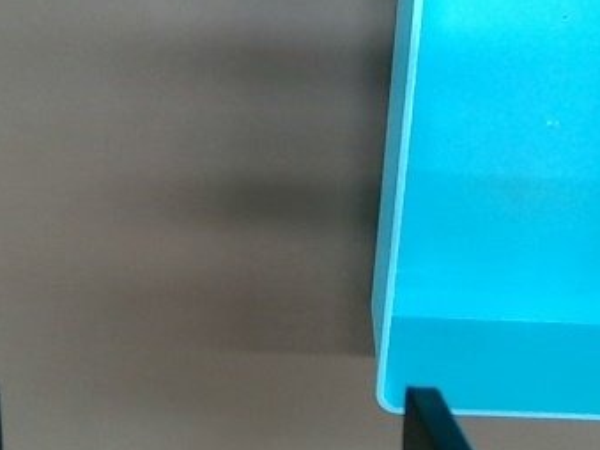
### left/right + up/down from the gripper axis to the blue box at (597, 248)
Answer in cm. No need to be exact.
right by 26 cm / down by 5 cm

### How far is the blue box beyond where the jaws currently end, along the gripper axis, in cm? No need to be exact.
32 cm

